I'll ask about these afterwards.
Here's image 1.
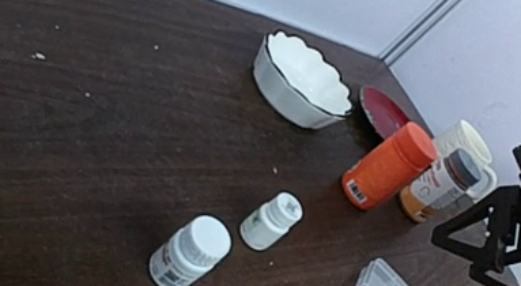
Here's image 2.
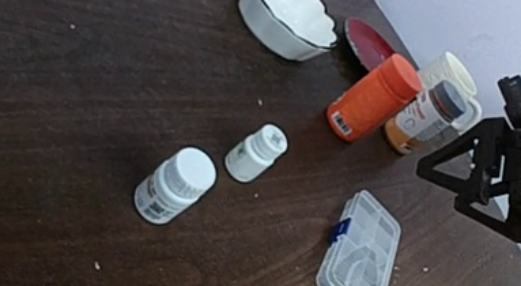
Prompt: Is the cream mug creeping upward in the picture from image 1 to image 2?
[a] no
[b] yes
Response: [b]

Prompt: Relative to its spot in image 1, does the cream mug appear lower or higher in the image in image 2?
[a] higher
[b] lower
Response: [a]

